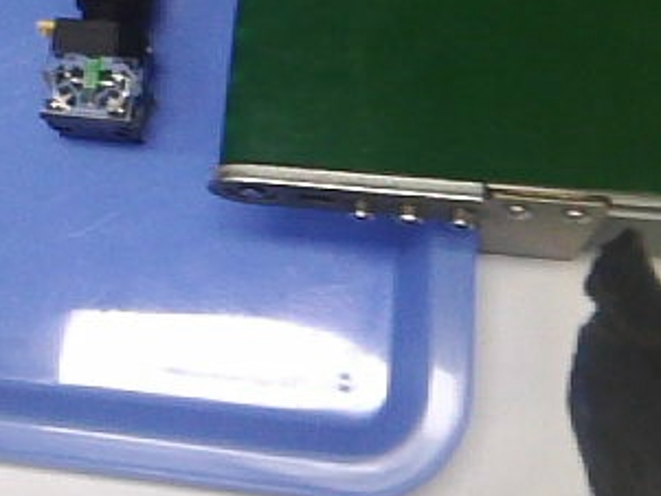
**Question:** Range to point (247, 71)?
a) 180 mm
b) 325 mm
c) 100 mm
d) 585 mm
**Answer:** b

**Question:** distance from camera to point (444, 277)?
a) 1059 mm
b) 605 mm
c) 346 mm
**Answer:** c

**Question:** Not the pixel distance, the real one: how far is point (247, 71) from point (444, 277)?
a) 90 mm
b) 429 mm
c) 196 mm
**Answer:** a

**Question:** Estimate the true distance between point (655, 347) and point (350, 312).
a) 183 mm
b) 271 mm
c) 123 mm
**Answer:** b

**Question:** Depth check: is point (117, 470) in front of point (655, 347) from the camera's point of view?
a) Yes
b) No
**Answer:** b

**Question:** Estimate the true distance between point (622, 356) and point (117, 470).
a) 260 mm
b) 175 mm
**Answer:** a

**Question:** How far does the camera sit from point (350, 312)?
a) 2177 mm
b) 370 mm
c) 1205 mm
d) 667 mm
**Answer:** b

**Question:** Quick one: point (416, 253) or point (622, 356), which is farther out from the camera?
a) point (416, 253)
b) point (622, 356)
**Answer:** a

